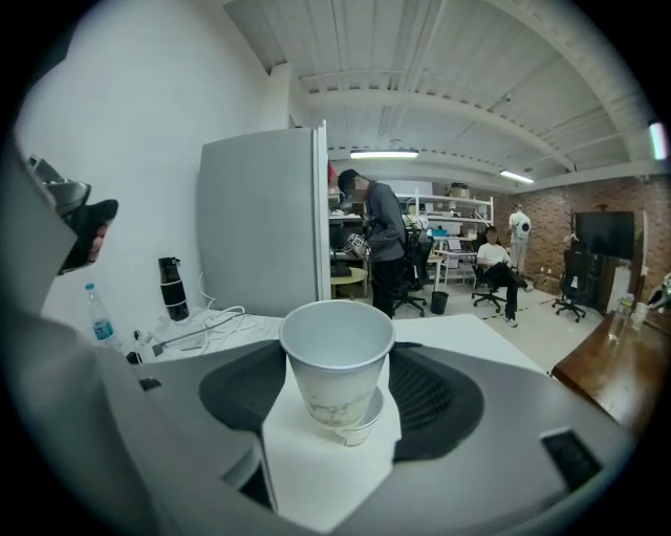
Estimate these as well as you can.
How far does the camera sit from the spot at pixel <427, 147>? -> Roughly 260.0 centimeters
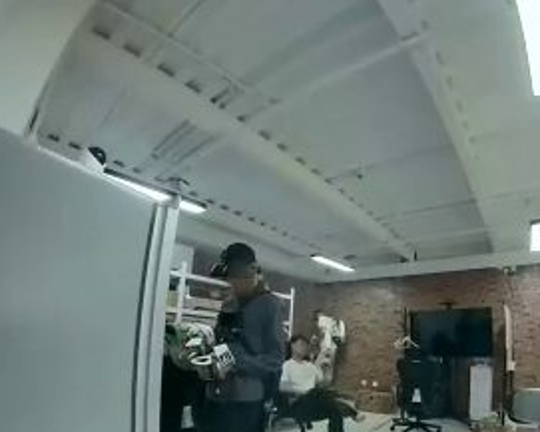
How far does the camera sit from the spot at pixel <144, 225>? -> Roughly 64.3 centimeters
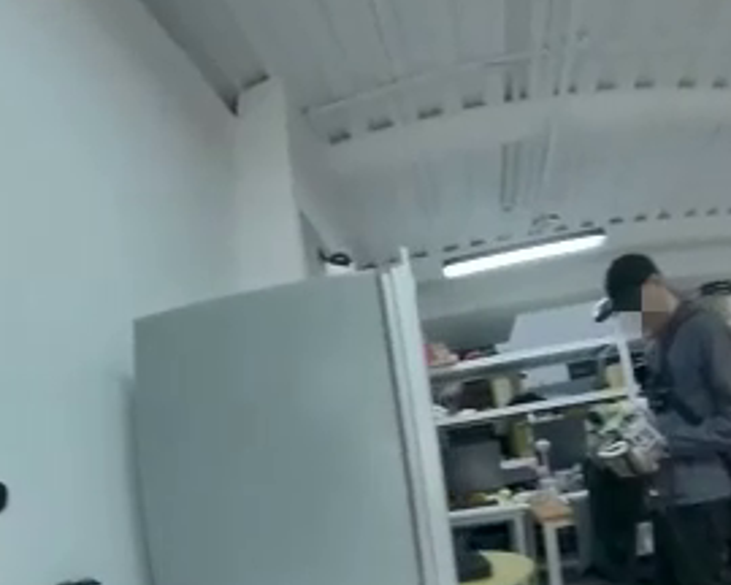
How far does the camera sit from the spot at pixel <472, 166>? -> Roughly 285.1 centimeters
